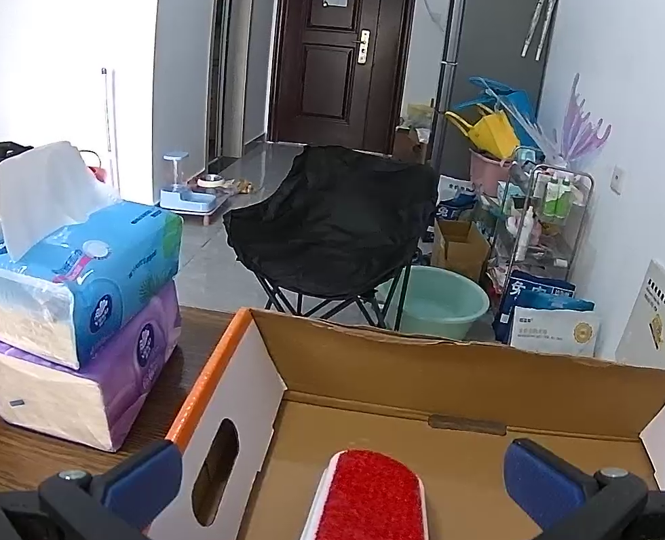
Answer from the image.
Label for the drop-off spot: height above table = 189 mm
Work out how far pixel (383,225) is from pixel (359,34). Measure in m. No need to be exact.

3.2 meters.

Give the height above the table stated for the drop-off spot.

189 mm

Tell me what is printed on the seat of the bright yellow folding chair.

The folding chair is black rather than yellow, and its seat looks plain.

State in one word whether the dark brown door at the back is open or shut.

Shut

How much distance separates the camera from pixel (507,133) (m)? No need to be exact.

2.3 meters.

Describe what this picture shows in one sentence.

A gripper is held over an open cardboard box with a red-topped white object in it, with tissue packs alongside and a black folding chair, a green tub and a cluttered rack in the room behind.

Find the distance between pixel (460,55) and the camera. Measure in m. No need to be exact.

2.5 meters.

